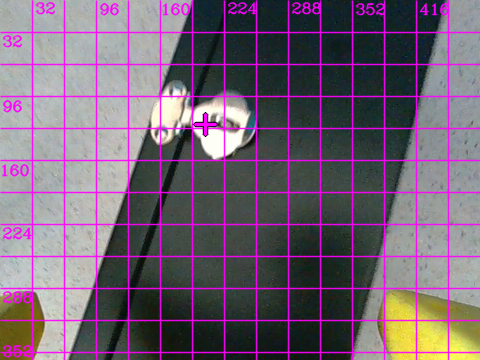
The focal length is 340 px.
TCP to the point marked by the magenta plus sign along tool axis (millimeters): 47
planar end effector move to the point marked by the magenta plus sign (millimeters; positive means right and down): -1, -38
